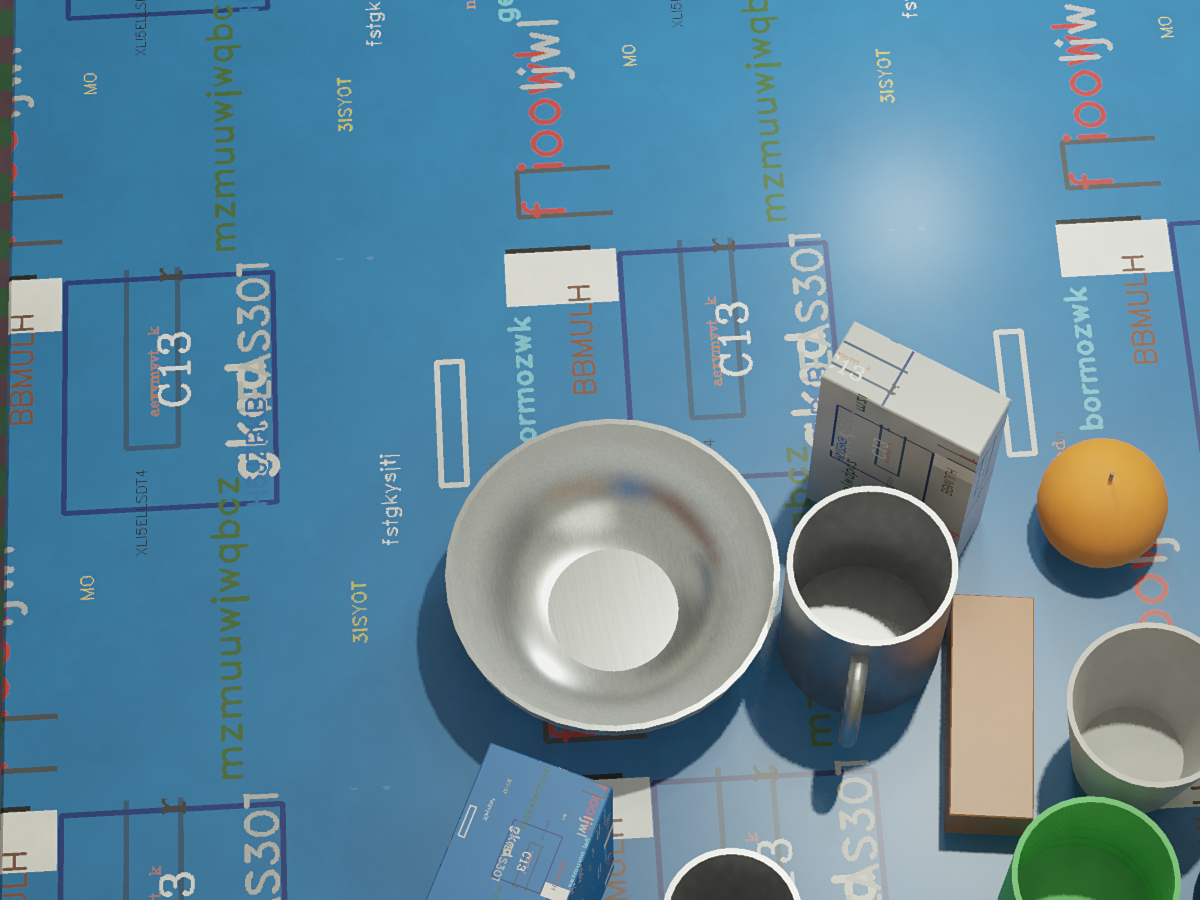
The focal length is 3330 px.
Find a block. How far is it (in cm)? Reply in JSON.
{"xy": [989, 715], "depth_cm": 181.7}
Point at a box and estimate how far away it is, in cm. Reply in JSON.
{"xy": [906, 430], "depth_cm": 175.4}
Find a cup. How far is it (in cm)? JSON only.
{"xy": [1136, 715], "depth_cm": 184.8}
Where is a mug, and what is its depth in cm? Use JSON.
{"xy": [865, 592], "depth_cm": 187.8}
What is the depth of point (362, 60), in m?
2.021
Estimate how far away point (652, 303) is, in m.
1.955
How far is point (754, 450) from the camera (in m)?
1.917
